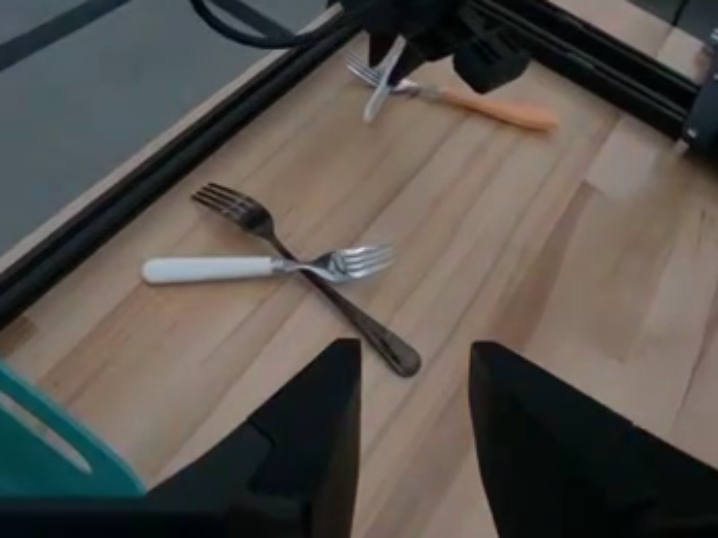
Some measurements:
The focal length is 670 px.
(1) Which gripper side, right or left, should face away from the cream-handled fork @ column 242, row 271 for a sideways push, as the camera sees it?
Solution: Right.
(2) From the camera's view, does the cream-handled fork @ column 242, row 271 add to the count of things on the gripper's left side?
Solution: Yes.
